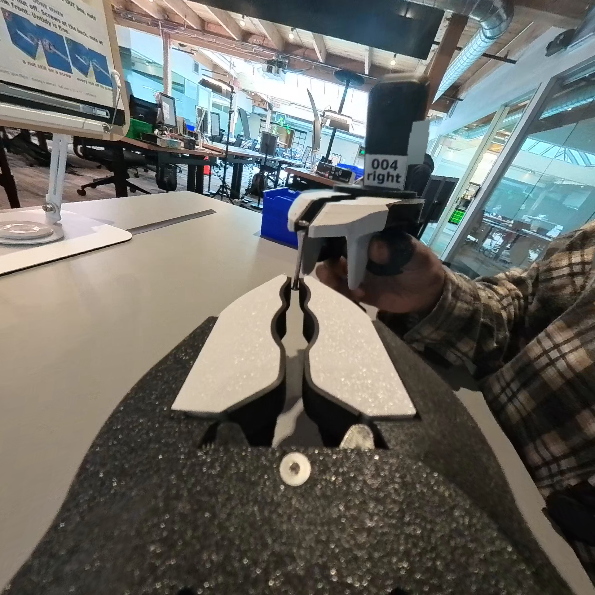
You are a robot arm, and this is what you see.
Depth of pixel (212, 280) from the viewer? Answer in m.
0.382 metres.
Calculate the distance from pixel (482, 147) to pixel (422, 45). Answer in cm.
187.0 centimetres.
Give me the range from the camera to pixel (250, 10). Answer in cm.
347.5 centimetres.
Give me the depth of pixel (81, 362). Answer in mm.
211 millimetres.
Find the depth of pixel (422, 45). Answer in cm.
320.0 centimetres.
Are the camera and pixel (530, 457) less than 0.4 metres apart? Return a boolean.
True
